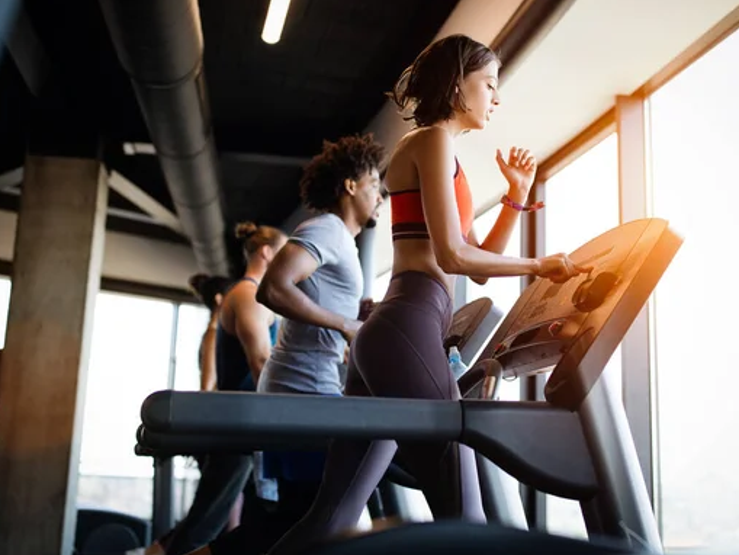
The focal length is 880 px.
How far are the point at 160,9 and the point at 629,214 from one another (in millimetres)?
1978

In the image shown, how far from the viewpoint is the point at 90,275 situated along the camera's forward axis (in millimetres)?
5144

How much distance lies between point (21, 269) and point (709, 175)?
3.74 meters

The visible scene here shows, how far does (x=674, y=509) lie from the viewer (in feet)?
10.6

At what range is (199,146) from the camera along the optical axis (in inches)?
198

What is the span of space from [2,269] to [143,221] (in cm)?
136

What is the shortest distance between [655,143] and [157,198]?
200 inches

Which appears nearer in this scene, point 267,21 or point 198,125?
point 267,21

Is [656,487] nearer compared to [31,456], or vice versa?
[656,487]

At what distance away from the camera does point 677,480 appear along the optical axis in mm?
3211

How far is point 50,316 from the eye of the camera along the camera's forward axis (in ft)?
16.4

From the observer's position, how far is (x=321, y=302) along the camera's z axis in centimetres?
226

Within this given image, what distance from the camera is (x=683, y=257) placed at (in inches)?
129

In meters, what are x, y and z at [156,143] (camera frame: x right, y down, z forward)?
(-1.18, -0.74, 4.85)

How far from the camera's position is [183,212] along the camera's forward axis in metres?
6.18

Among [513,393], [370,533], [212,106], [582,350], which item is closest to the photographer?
[370,533]

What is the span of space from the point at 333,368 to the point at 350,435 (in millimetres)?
1162

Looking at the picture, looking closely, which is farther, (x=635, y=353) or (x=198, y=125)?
(x=198, y=125)

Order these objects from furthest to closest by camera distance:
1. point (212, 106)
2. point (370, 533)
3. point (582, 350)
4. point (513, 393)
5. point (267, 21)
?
point (212, 106) → point (513, 393) → point (267, 21) → point (582, 350) → point (370, 533)

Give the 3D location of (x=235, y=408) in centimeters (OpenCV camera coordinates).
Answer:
(-17, 16, 109)

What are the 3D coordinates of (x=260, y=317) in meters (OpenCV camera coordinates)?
(-0.37, 0.14, 2.97)

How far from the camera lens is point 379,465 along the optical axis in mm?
1623

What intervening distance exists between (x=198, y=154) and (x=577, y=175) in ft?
7.22
